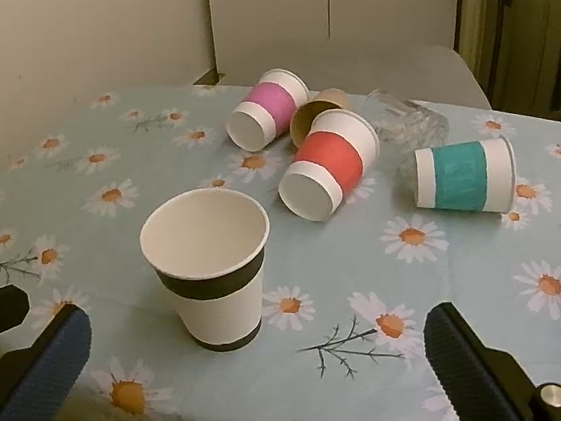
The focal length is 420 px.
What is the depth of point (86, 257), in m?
0.355
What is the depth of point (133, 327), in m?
0.289
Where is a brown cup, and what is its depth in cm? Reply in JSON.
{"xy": [333, 97], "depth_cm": 44.4}
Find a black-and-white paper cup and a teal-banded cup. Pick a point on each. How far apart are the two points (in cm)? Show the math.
Black-and-white paper cup: pixel (204, 241), depth ~ 23.3 cm
Teal-banded cup: pixel (471, 177), depth ~ 32.6 cm
Gap across the image ~ 22.0 cm
Depth gap = 32.6 - 23.3 = 9.3 cm
Total distance = sqrt(gap across the image**2 + depth gap**2) = sqrt(22.0**2 + 9.3**2) = 23.9 cm
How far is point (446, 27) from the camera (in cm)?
138.9
